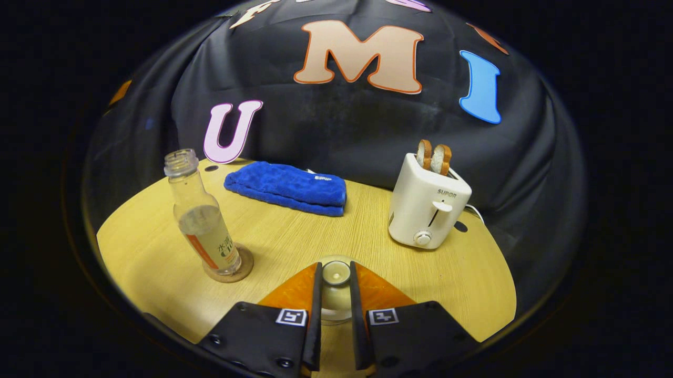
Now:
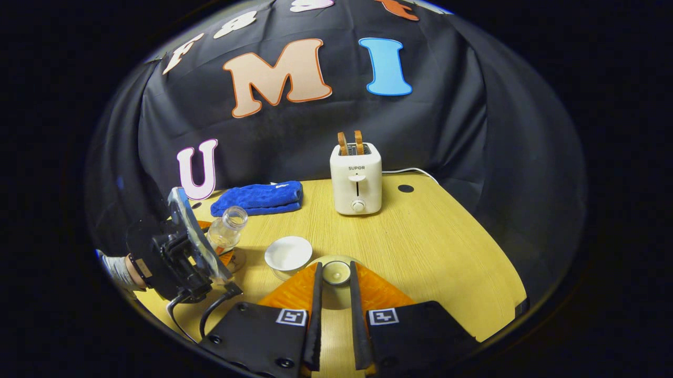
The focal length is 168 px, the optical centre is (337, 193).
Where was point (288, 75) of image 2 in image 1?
[377, 55]
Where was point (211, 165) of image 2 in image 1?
[245, 129]
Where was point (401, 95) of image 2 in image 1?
[490, 122]
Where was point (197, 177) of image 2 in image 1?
[224, 137]
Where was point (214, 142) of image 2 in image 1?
[259, 104]
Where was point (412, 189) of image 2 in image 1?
[466, 229]
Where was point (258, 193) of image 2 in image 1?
[291, 178]
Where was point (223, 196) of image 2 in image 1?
[246, 168]
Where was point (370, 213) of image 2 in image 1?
[428, 248]
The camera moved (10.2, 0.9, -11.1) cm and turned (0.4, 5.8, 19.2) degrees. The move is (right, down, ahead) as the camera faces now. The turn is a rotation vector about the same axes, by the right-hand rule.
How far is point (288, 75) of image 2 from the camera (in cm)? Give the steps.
Same point in image 1: (377, 55)
Lens distortion: too large to triangulate
Estimated depth ≈ 43.4 cm
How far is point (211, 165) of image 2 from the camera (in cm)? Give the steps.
Same point in image 1: (245, 129)
Lens distortion: too large to triangulate
Estimated depth ≈ 60.2 cm
